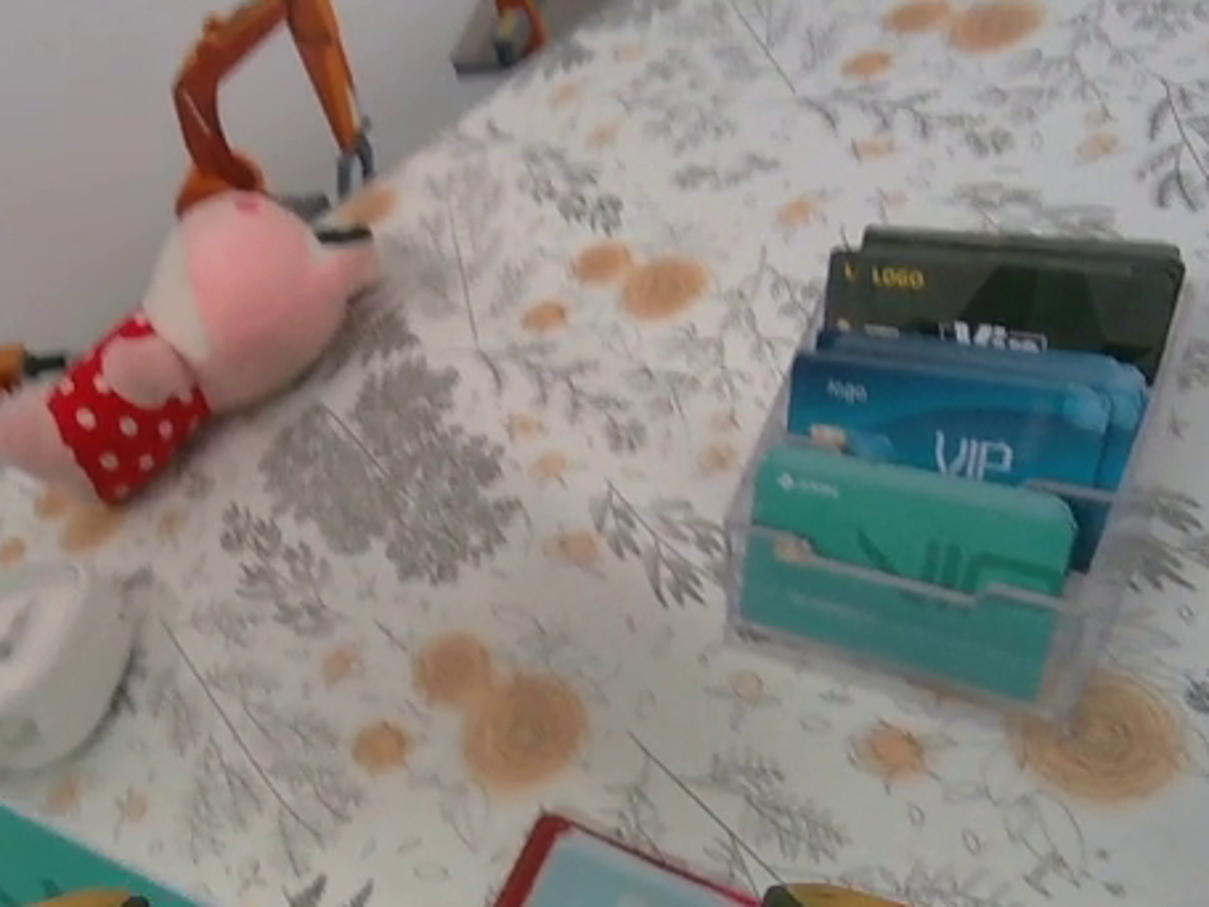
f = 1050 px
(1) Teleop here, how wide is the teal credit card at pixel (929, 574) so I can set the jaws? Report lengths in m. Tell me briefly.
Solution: 0.059 m wide.
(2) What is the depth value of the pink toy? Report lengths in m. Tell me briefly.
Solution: 0.476 m.
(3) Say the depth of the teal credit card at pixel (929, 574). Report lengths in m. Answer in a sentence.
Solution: It's 0.301 m away.
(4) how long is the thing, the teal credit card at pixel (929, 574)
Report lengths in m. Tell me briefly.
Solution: around 0.086 m
